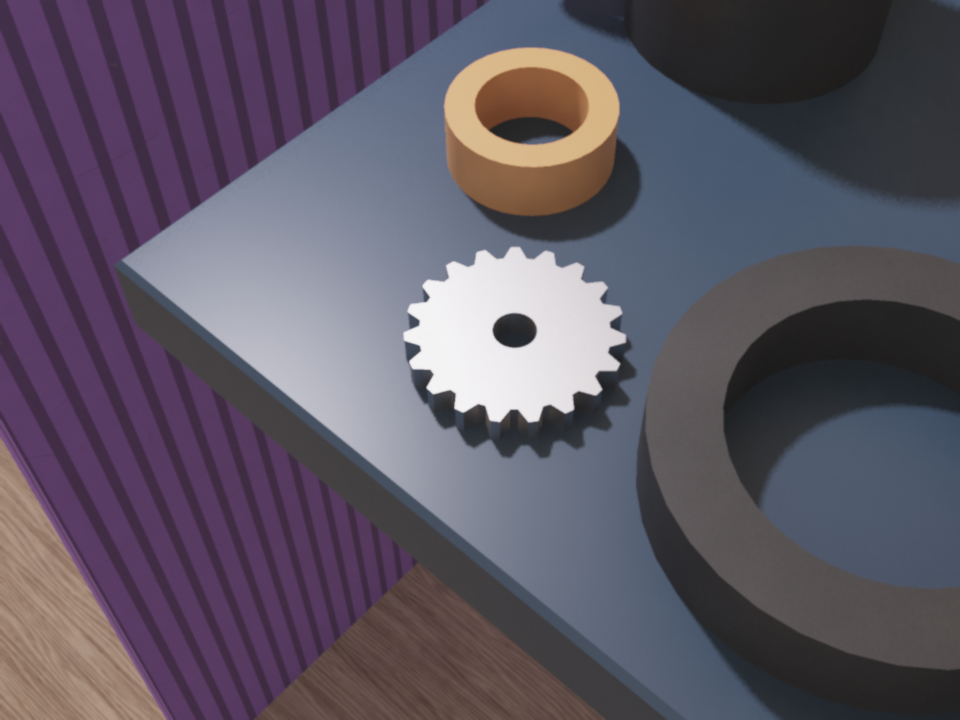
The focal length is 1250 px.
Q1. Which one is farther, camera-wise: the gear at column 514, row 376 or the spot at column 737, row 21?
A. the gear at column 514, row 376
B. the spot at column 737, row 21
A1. B

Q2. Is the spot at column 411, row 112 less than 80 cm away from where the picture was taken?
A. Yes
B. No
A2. A

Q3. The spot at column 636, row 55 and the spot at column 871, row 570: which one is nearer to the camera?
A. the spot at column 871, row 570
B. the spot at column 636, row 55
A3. A

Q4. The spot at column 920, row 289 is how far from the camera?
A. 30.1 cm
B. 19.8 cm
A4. A

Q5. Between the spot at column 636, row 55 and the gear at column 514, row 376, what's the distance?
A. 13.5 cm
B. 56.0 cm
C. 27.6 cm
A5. A

